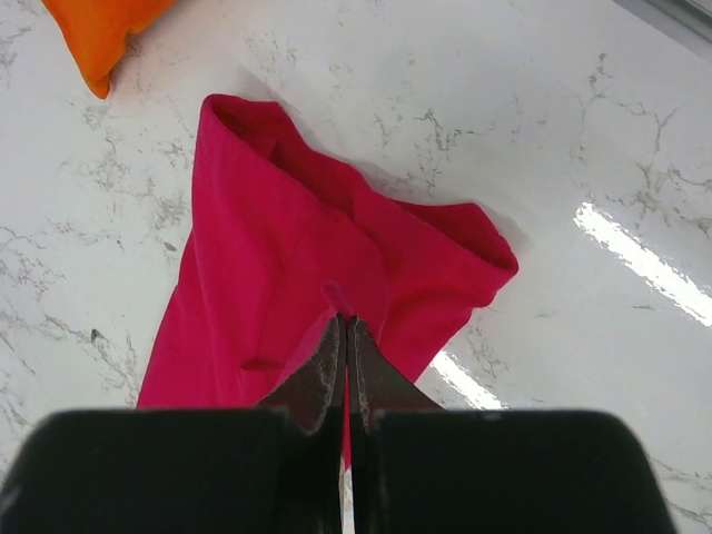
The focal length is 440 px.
1. What is the distance between the camera and the point at column 65, row 159? Use mm. Answer in JSON.
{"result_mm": 363}
2. I want to know how far the point at column 238, row 306 is from the camera. Use mm. Answer in JSON.
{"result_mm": 282}
3. Please estimate how far the point at column 238, row 306 lies from the point at column 397, row 316. Use mm. Answer in JSON.
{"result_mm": 105}
4. Tell me the distance from the viewpoint to the point at column 309, row 259. Use mm. Answer in JSON.
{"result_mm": 254}
5. Need depth of the point at column 504, row 170 from the camera. Use mm. Answer in JSON.
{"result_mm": 228}
6. Say the depth of the point at column 622, row 340. Use mm. Answer in JSON.
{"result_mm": 220}
7. If you measured straight from the point at column 309, row 259 to the point at column 338, row 275 with a ruler, what would you get? Use mm. Answer in JSON.
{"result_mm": 20}
